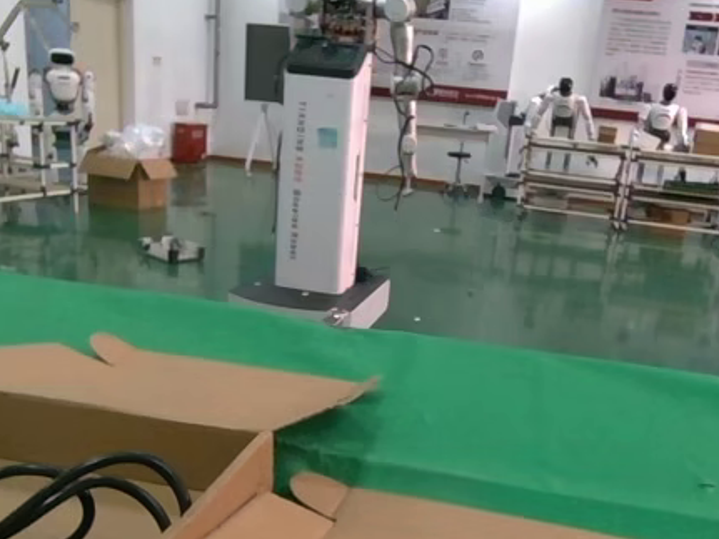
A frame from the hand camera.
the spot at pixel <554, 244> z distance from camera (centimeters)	501.7
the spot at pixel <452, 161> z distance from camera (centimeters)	675.6
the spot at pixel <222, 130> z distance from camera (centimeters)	748.4
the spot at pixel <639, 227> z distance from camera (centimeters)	574.8
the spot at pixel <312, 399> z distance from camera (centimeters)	54.7
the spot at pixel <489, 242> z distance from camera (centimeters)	498.3
